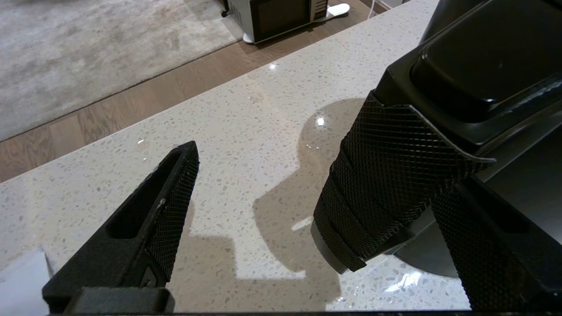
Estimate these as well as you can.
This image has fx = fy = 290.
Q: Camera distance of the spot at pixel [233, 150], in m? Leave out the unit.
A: 0.267
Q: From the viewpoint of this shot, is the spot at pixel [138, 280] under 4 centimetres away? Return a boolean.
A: false
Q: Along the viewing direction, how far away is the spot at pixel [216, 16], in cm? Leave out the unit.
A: 181.0
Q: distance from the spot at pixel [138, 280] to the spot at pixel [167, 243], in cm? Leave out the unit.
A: 1.8
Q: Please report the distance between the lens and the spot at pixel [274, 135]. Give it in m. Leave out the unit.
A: 0.274
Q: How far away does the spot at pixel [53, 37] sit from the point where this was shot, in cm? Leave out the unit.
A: 173.8
